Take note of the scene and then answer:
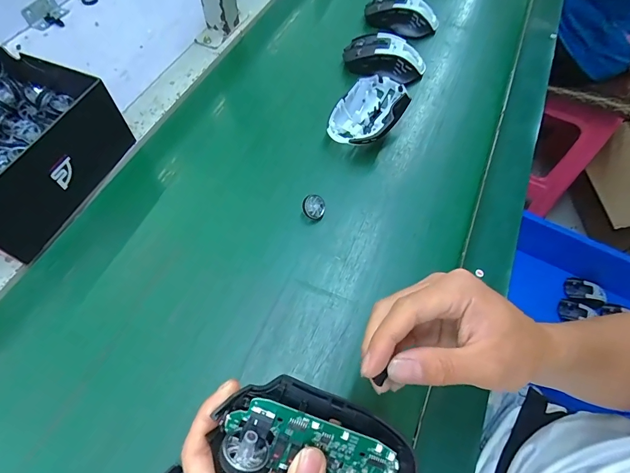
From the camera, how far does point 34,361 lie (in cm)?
32.7

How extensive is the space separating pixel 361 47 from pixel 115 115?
0.336 meters

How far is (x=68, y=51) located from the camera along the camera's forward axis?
525 mm

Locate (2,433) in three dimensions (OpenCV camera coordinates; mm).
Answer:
(-255, 160, 293)

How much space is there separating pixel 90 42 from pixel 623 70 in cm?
112.4

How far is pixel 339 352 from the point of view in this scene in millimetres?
331

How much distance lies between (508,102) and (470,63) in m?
0.087

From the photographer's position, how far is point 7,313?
0.339m

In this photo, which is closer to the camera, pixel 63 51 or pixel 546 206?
pixel 63 51

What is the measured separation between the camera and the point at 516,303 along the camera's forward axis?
1098mm

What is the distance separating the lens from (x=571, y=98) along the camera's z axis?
2.846 ft

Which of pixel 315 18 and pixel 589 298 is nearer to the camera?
pixel 315 18

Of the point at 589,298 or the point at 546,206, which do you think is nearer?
the point at 589,298

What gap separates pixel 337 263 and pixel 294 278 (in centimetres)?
4.8

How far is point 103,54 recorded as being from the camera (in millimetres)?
526

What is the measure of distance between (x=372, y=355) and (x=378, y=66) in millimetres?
428

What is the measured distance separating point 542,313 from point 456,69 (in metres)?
0.865

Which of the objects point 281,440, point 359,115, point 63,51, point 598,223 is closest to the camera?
point 281,440

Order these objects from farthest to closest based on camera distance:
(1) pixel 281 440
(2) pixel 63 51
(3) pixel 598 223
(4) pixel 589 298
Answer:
(3) pixel 598 223 > (4) pixel 589 298 > (2) pixel 63 51 > (1) pixel 281 440

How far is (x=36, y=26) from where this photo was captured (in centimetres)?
54.8

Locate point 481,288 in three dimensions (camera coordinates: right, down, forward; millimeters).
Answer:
(102, 32, 219)

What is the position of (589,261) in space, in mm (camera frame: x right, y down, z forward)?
(744, 67, 973)

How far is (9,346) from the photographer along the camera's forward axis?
328 millimetres
